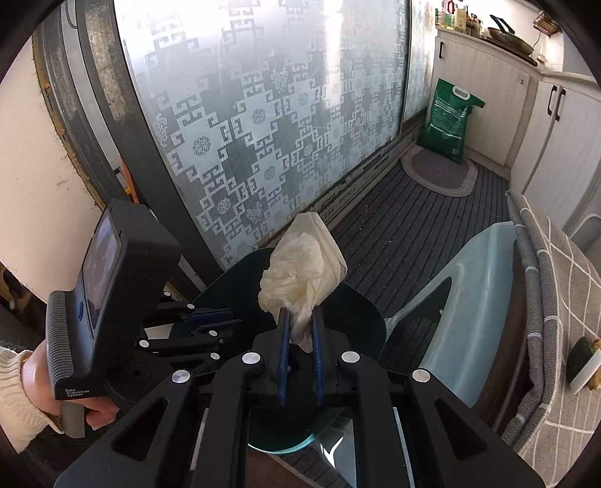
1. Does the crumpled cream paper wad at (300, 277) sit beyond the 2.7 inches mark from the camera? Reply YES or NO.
YES
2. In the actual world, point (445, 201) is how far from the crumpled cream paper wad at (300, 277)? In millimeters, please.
894
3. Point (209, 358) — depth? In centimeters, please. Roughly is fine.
14
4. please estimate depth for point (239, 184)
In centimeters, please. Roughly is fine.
37
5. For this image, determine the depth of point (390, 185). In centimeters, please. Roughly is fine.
84
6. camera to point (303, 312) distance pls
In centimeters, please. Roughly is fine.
11
